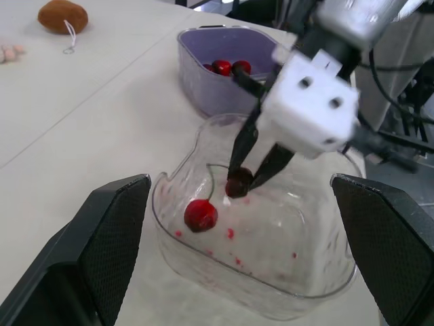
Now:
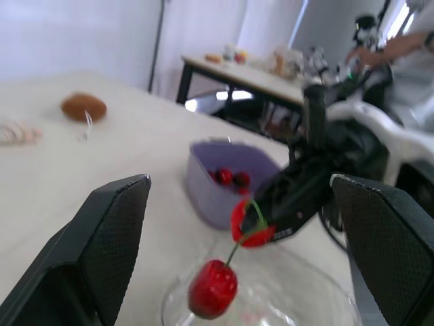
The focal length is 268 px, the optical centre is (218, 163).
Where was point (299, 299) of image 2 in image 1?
[302, 175]
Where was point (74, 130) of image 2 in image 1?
[58, 44]
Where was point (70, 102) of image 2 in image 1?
[47, 12]
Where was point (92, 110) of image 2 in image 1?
[72, 19]
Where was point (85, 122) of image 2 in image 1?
[67, 34]
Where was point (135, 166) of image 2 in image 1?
[126, 70]
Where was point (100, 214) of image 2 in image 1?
on the gripper
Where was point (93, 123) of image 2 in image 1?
[77, 34]
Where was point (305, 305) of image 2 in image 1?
[309, 179]
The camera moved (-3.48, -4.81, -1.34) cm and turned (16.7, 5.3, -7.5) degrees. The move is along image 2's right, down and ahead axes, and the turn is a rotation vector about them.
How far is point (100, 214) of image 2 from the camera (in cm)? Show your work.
In image 1: it moves with the camera, so can't triangulate
Estimated depth ≈ 6.5 cm
